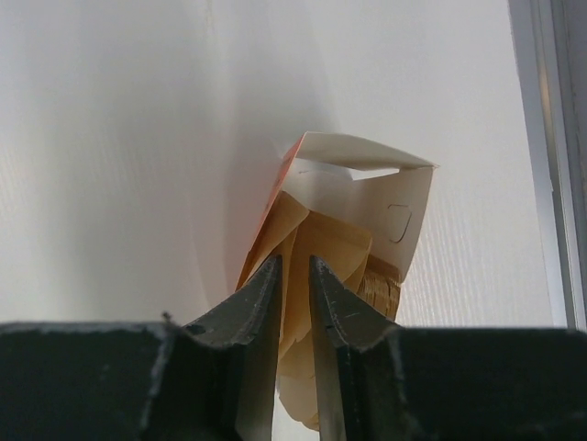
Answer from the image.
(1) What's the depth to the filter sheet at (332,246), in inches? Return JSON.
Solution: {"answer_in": 6.4}
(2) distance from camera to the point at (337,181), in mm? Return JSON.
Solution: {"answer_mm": 255}
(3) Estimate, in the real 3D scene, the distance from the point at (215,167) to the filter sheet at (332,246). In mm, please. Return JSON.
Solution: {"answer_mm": 120}
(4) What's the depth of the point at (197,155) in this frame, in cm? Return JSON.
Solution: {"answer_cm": 24.5}
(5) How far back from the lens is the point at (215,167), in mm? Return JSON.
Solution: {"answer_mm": 247}
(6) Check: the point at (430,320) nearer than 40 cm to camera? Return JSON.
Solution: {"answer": true}
